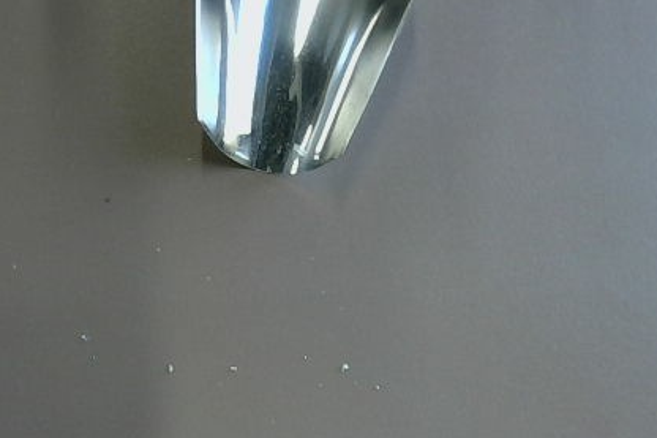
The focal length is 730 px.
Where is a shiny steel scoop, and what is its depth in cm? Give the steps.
Location: (308, 29)
Endpoints: (195, 30), (401, 30)
Apparent size = 401 - 195 = 206 px
Physical size ≈ 8.8 cm
Depth = focal length * physical size / apparent size = 730 * 8.8 / 206 = 31.2 cm
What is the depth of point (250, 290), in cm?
33.7
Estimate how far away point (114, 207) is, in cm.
33.8
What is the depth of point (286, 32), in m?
0.320
